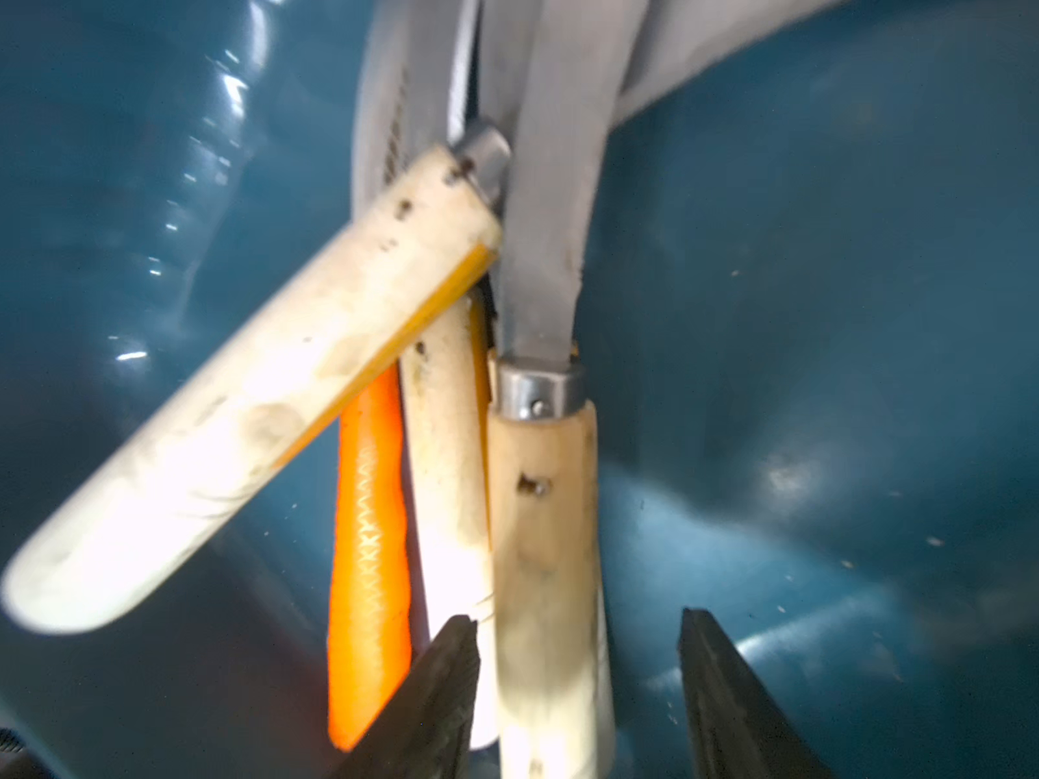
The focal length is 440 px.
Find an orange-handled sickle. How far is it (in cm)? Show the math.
Pixel: (371, 593)
Edge pixels: (334, 558), (406, 558)
Apparent span = 406 − 334 = 72 px
Actual span ≈ 2.2 cm
Distance from the camera = focal length × actual span ÷ apparent span = 440 × 2.2 ÷ 72 = 13.4 cm
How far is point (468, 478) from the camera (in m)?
0.108
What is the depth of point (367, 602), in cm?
13.9
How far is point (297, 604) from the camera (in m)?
0.169
